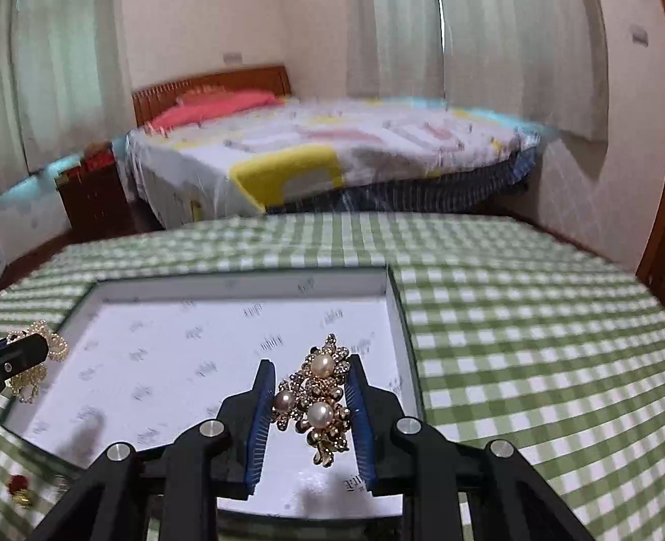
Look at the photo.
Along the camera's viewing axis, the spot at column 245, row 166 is 507 millimeters out.
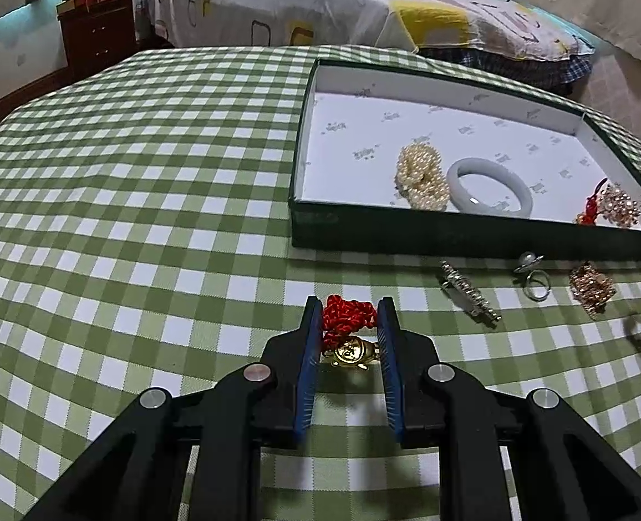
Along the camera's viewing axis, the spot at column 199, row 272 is 174 millimeters out.
